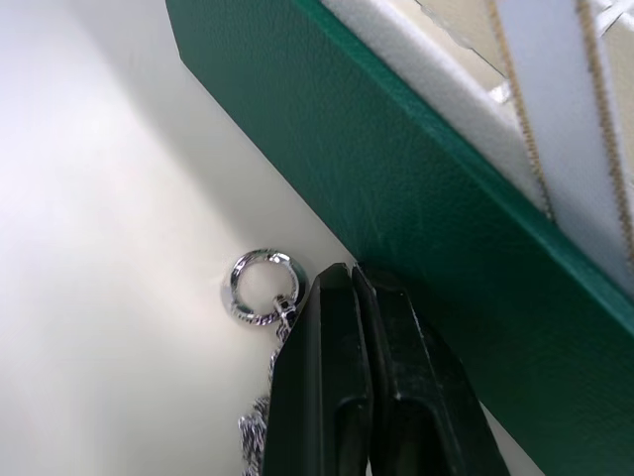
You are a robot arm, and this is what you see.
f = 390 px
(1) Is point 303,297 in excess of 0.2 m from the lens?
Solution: no
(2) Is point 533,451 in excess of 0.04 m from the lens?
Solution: yes
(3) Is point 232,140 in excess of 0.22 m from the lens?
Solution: no
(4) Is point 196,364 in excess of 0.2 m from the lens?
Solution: no
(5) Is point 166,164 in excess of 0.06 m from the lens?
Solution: yes
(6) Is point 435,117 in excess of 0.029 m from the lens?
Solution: yes
